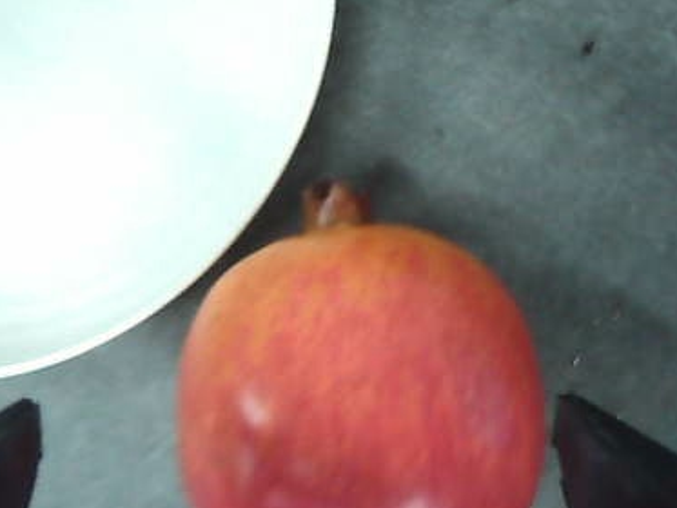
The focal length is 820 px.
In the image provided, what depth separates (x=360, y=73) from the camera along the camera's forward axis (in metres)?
0.221

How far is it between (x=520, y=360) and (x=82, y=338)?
0.346ft

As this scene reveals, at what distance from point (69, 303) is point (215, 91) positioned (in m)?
0.069

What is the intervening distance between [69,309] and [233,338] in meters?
0.077

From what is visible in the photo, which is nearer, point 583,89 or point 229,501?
point 229,501

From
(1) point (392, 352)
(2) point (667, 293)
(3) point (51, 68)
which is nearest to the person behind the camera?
(1) point (392, 352)

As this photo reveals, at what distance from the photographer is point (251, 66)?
218 mm

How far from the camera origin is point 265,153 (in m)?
0.203

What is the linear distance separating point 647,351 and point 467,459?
0.079 meters

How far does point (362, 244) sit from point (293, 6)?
3.33 inches

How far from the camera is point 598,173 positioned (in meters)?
0.209

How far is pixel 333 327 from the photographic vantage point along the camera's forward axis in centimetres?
14.6

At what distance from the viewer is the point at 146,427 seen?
0.718 ft

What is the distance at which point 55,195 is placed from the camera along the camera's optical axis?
225mm

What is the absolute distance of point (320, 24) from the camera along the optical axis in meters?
0.201

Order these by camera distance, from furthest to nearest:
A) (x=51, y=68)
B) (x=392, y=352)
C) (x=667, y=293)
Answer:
(x=51, y=68) → (x=667, y=293) → (x=392, y=352)

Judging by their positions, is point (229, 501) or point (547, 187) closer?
point (229, 501)

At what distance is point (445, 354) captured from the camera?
0.147 meters

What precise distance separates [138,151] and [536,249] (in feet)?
0.358

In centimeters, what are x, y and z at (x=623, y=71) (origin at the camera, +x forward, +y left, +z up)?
(21.1, -7.2, 4.6)

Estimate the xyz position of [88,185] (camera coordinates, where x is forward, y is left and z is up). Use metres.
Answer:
(0.224, 0.069, 0.019)

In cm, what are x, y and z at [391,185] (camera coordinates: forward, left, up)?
(21.6, -1.4, 1.8)
